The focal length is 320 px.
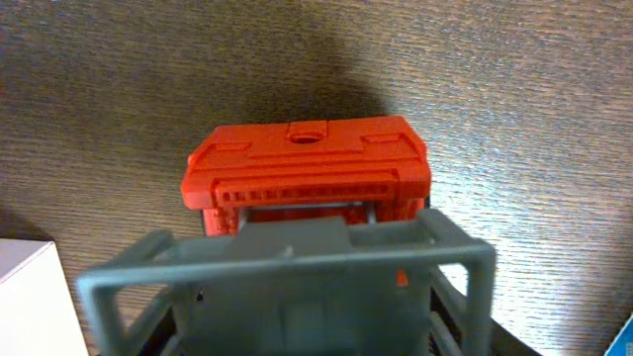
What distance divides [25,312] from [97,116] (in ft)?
0.252

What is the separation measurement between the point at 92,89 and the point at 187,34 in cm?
3.7

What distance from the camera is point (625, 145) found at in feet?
0.361

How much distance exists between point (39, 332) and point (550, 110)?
202 millimetres

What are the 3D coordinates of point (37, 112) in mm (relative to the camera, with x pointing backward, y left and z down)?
(-107, 93, -22)

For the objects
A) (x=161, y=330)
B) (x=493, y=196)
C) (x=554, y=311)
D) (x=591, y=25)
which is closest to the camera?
(x=161, y=330)

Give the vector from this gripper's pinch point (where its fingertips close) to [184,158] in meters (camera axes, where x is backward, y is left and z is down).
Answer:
(-0.018, 0.045, -0.041)

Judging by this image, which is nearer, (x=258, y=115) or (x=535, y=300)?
(x=258, y=115)

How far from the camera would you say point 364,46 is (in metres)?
0.098

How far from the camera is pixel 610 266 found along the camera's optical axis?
0.130 metres

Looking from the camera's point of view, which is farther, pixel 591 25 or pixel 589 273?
pixel 589 273

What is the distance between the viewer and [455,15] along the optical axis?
9.5 centimetres

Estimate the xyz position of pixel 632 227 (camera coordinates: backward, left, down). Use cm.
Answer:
(-12.3, -12.3, 2.0)

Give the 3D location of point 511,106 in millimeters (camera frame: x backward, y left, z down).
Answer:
(-105, -65, -23)

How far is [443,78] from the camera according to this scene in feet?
0.335

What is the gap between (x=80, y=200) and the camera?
0.392ft

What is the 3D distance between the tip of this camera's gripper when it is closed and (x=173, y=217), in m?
0.063

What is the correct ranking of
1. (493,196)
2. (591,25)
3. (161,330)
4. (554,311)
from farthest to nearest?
(554,311)
(493,196)
(591,25)
(161,330)

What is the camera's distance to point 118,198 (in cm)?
11.9

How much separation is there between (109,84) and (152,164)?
29 mm

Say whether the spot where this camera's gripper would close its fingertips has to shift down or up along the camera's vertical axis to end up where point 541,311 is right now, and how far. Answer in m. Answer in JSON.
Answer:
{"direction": "down", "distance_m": 0.024}

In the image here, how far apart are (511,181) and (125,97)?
0.137 metres

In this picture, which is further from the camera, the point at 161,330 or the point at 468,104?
the point at 468,104

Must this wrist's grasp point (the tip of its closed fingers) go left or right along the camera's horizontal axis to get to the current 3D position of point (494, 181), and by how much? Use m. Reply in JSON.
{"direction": "right", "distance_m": 0.066}

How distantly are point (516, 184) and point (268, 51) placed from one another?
0.323ft

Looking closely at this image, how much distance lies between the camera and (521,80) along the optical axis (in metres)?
0.102

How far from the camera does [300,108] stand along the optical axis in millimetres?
106
